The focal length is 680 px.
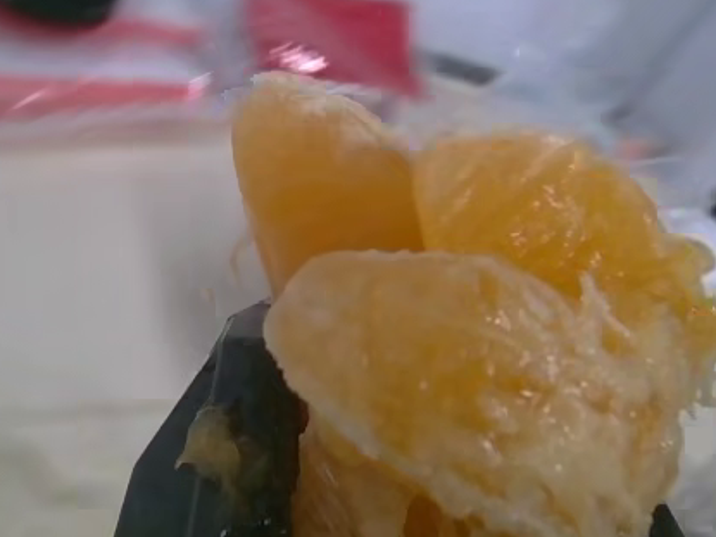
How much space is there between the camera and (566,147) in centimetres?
6.7

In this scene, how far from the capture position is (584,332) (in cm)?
6.1

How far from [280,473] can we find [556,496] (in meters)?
0.02

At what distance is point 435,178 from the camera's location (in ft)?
0.22

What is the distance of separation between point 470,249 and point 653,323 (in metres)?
0.02

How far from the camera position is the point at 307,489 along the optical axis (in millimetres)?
61

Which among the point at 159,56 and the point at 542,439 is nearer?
the point at 542,439

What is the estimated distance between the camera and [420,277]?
58 mm

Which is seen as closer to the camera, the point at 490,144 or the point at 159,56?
the point at 490,144

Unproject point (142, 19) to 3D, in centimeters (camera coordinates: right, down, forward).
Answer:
(-14.4, -16.6, 43.8)

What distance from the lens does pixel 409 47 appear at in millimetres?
557

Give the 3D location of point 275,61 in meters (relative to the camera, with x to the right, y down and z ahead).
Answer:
(-0.060, -0.149, 0.482)

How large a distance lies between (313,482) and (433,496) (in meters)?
0.01

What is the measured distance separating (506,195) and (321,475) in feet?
0.10

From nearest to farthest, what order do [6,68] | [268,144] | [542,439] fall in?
[542,439] < [268,144] < [6,68]

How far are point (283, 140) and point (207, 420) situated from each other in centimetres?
3.2

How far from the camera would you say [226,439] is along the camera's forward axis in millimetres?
60

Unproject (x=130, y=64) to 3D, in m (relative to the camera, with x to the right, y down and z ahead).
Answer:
(-0.144, -0.129, 0.417)

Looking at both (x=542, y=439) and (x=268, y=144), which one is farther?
(x=268, y=144)

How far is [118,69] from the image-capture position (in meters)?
0.41

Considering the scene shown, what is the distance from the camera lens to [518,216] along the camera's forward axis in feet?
0.21

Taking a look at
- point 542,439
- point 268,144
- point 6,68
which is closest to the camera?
point 542,439
